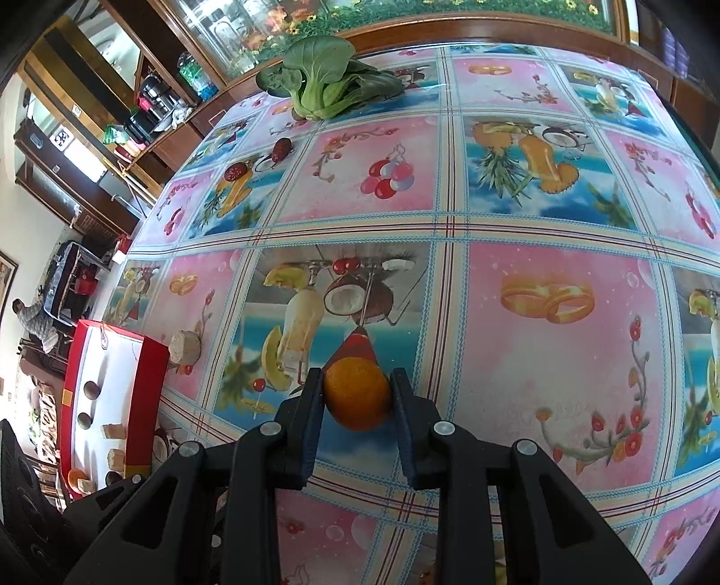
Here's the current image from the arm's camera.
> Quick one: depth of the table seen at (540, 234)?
128 millimetres
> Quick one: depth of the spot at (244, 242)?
213 millimetres
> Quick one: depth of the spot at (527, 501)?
45 millimetres
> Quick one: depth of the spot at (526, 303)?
118 millimetres
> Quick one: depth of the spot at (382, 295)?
149 millimetres
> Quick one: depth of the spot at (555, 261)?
120 millimetres
